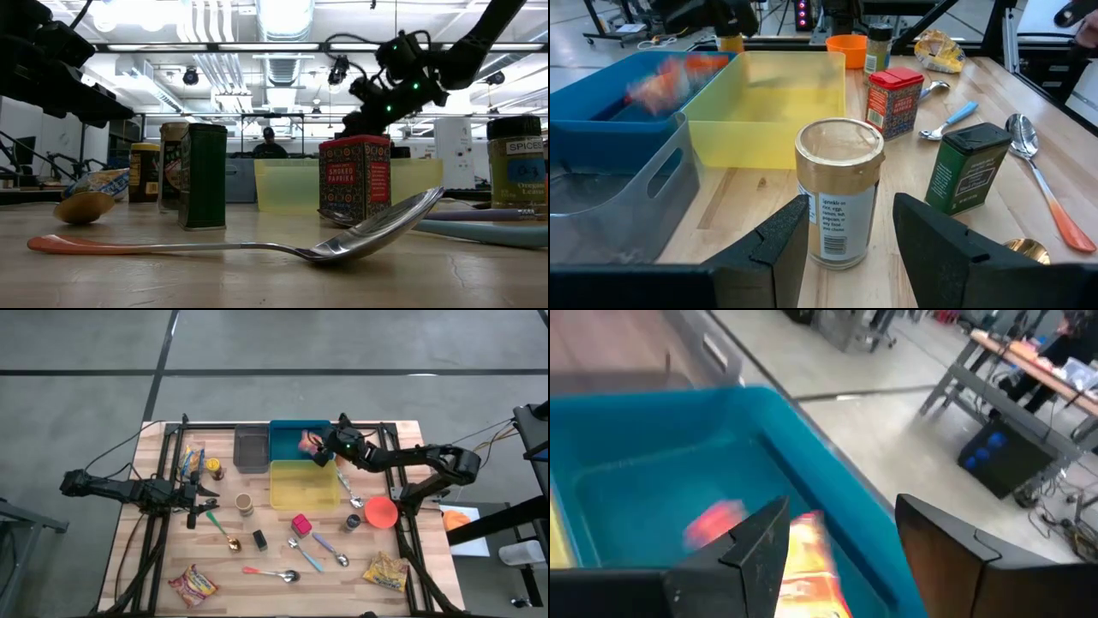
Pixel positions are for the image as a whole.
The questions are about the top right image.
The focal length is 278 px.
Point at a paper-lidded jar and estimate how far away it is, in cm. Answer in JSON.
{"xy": [838, 192], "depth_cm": 17.4}
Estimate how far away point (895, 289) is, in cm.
21.7
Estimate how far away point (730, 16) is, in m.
0.42
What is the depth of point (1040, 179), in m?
0.31
